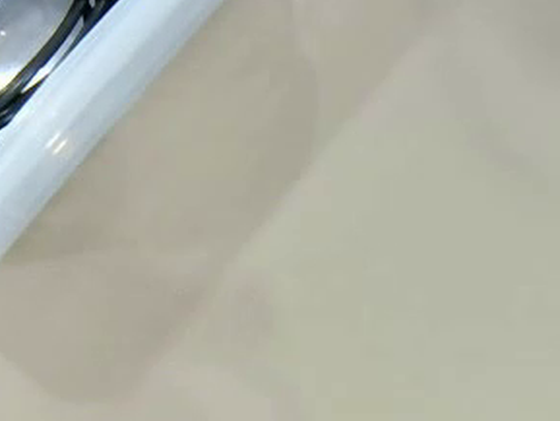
Tell me which of pixel 307,406 and pixel 132,22 sits nearer to the lens.
pixel 132,22
Tell me which of pixel 33,132 and pixel 223,173 sits nearer to the lens.
pixel 33,132
Range to pixel 489,41? Report lengths in centimeters. Roughly is fine. Leave out the unit.
42
How far away does pixel 309,0 sit from the point where this was shot? Report lengths in centimeters. Roughly is fine. Leave out the unit.
43
